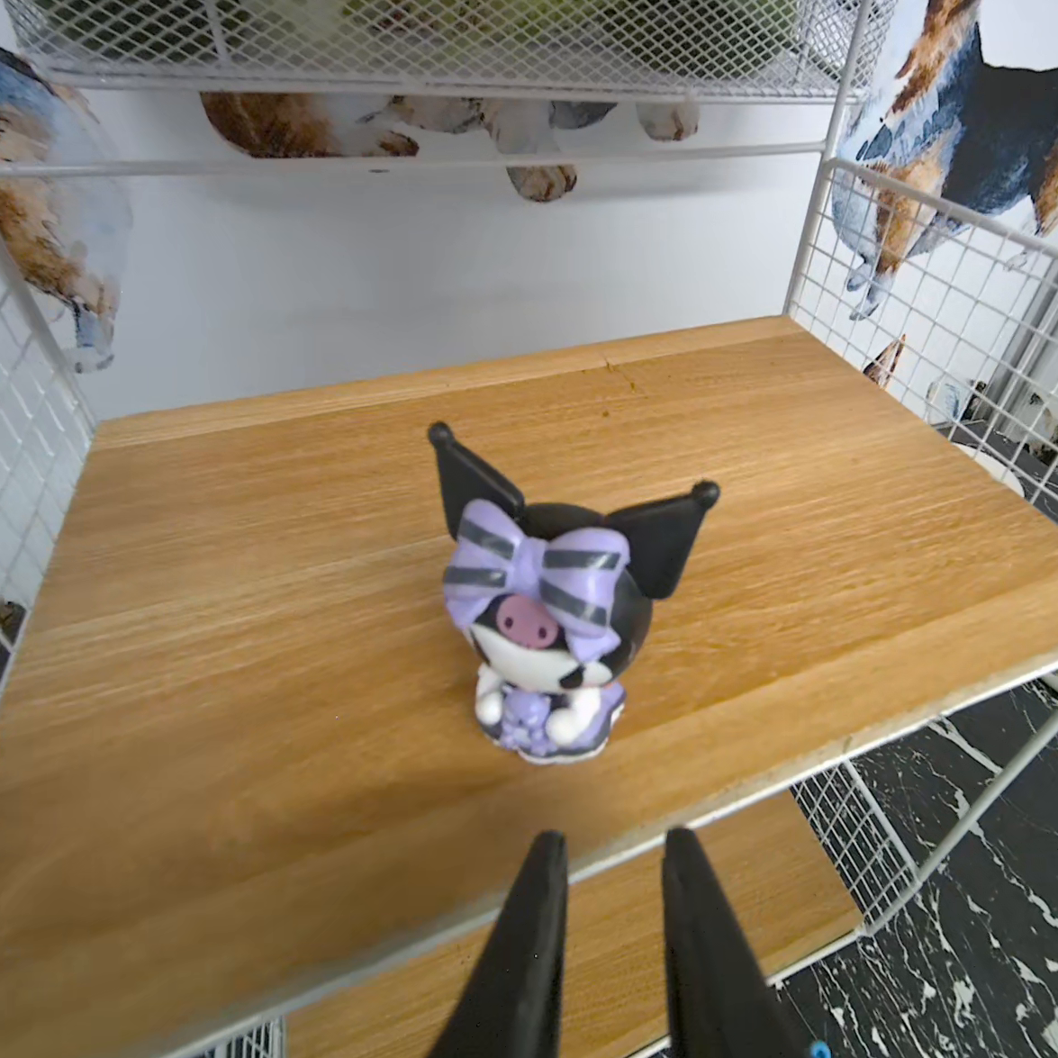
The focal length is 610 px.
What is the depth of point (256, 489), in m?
0.190
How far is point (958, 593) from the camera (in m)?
0.175
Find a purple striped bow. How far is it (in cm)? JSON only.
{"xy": [563, 572], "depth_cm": 10.5}
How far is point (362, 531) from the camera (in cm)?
17.7
